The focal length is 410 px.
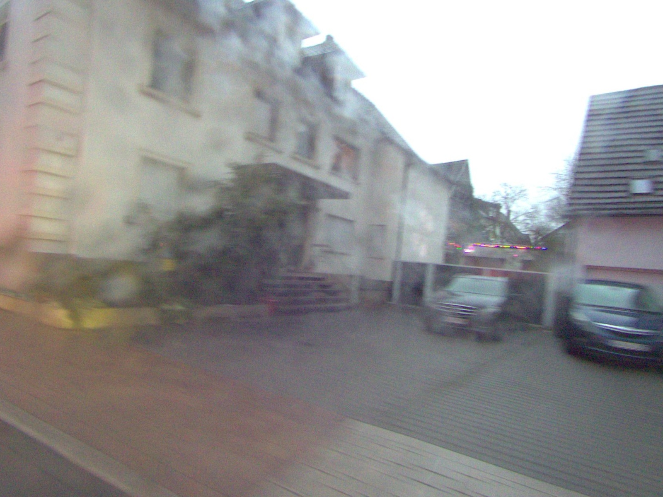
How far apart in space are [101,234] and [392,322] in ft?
23.9

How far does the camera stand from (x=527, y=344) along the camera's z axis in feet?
32.1

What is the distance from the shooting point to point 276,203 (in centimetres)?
856

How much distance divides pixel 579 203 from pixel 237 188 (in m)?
12.0

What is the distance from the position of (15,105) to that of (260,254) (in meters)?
5.31

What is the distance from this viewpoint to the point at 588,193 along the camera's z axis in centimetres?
1480

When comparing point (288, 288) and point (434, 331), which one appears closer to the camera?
point (434, 331)

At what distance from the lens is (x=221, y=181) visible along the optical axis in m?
10.2

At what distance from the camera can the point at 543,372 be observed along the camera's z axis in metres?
6.83

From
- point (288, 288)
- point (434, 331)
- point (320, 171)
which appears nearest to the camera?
point (434, 331)

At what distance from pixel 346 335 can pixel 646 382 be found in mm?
5184

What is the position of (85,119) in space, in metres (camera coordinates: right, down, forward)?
(-4.54, -2.29, 7.35)

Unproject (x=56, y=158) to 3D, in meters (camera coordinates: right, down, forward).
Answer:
(-4.89, -1.54, 7.05)

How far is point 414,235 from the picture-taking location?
17448 millimetres

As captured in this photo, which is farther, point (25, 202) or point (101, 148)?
point (101, 148)

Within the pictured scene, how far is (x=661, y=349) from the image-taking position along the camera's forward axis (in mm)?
7640

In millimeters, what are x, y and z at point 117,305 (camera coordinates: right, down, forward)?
(-3565, 915, 6611)

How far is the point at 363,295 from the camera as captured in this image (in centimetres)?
1442

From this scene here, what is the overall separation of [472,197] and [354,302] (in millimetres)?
29568

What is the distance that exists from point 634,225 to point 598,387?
9.92 m

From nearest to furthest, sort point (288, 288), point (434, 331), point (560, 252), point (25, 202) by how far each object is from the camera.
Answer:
point (25, 202)
point (434, 331)
point (288, 288)
point (560, 252)

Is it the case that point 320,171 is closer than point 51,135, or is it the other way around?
point 51,135

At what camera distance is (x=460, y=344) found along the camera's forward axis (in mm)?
9114
